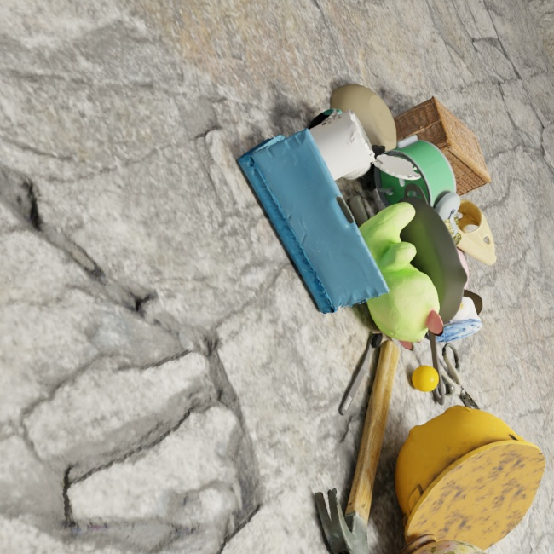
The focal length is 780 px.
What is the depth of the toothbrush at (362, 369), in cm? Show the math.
Opposite edges: (378, 332), (340, 415)
Actual size across the view ≈ 12.2 cm
Size in pixels = √((378 - 340)² + (415 - 332)²) = 91 px
Distance = focal length · actual size / size in pixels = 780 · 12.2 / 91 = 104.6 cm
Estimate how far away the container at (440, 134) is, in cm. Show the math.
Opposite edges: (407, 109), (488, 183)
Actual size across the view ≈ 19.7 cm
Size in pixels = √((488 - 407)² + (183 - 109)²) = 110 px
Distance = focal length · actual size / size in pixels = 780 · 19.7 / 110 = 139.7 cm
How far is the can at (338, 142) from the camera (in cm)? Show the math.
Opposite edges: (329, 115), (360, 177)
Actual size across the view ≈ 10.1 cm
Size in pixels = √((360 - 329)² + (177 - 115)²) = 69 px
Distance = focal length · actual size / size in pixels = 780 · 10.1 / 69 = 114.2 cm
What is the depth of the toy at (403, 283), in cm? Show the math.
Opposite edges: (374, 214), (411, 349)
Actual size across the view ≈ 19.5 cm
Size in pixels = √((411 - 374)² + (349 - 214)²) = 140 px
Distance = focal length · actual size / size in pixels = 780 · 19.5 / 140 = 108.6 cm
